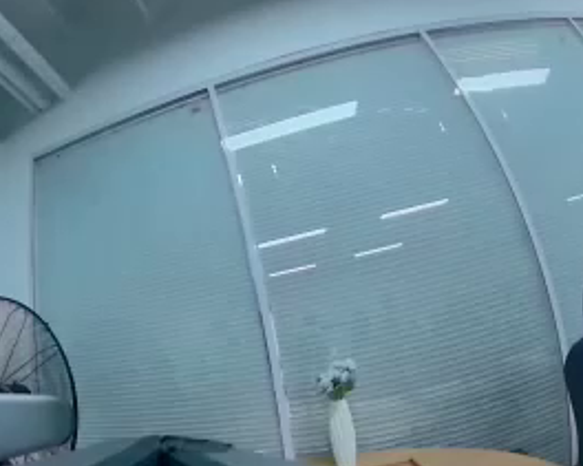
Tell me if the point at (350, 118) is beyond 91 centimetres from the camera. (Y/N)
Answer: Y.
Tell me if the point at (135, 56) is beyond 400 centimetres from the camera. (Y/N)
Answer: N.
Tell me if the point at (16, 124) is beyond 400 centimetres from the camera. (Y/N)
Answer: N.
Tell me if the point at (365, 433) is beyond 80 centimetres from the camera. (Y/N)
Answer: Y.
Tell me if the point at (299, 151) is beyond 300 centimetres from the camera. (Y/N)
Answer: N.
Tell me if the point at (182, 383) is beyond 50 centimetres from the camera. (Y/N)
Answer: Y.
